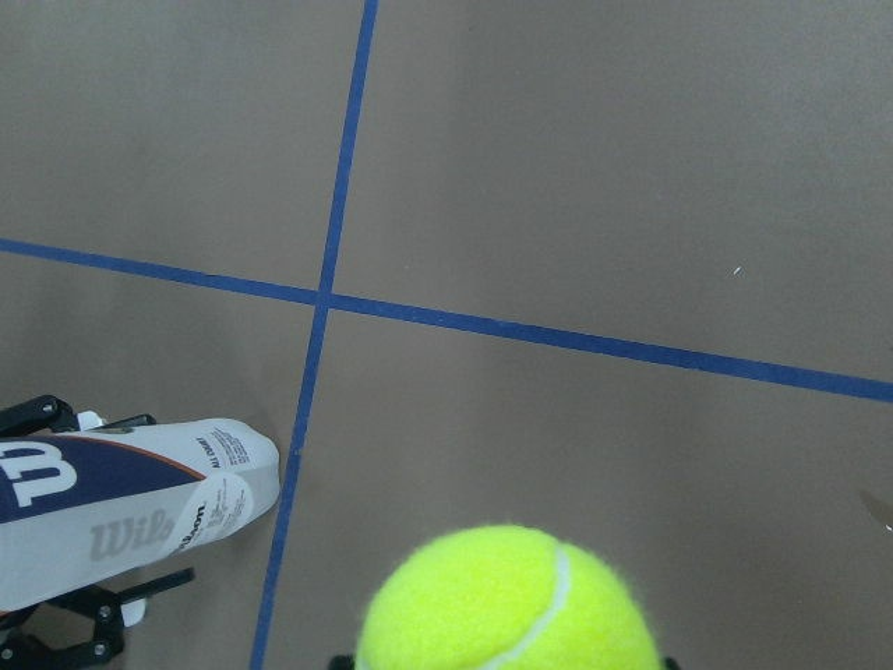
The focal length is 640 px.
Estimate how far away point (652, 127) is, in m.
0.373
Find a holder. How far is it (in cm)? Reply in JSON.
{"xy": [126, 503], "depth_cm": 29.9}
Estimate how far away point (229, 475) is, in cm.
37.2
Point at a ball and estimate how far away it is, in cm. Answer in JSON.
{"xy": [509, 600], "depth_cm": 13.9}
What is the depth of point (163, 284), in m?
0.475
